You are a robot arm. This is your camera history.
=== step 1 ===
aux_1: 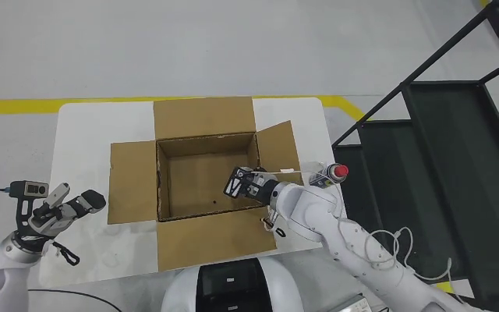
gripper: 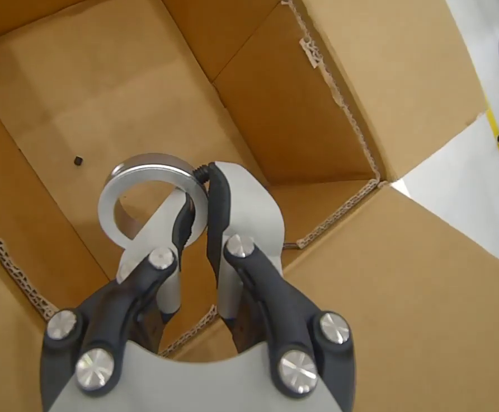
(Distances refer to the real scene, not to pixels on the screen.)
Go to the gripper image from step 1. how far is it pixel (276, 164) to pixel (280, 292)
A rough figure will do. approximately 24 cm
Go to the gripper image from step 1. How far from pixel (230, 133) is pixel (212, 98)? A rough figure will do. approximately 5 cm
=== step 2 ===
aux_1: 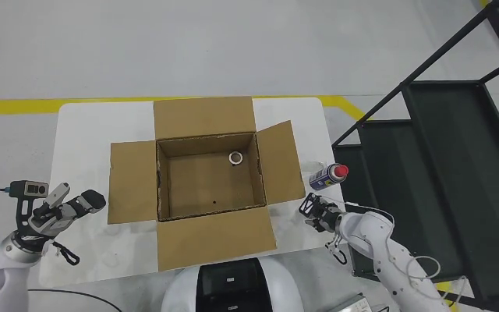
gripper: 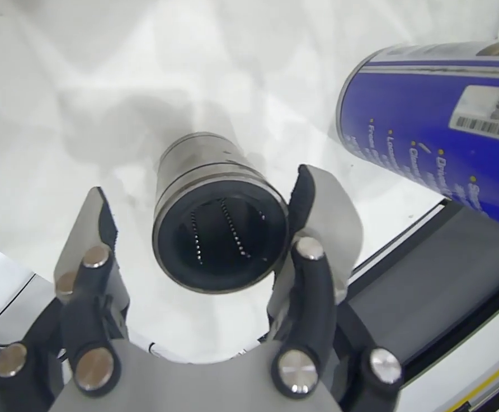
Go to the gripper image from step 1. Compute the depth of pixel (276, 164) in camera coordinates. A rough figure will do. approximately 31 cm
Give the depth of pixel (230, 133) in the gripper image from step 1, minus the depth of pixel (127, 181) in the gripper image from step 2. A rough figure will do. 17 cm
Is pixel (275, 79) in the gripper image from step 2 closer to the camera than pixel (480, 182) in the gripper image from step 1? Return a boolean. true
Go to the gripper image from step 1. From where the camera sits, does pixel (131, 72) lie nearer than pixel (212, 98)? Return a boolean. true
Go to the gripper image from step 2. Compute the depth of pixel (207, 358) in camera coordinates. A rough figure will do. approximately 23 cm
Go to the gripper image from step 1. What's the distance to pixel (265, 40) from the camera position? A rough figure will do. approximately 21 cm
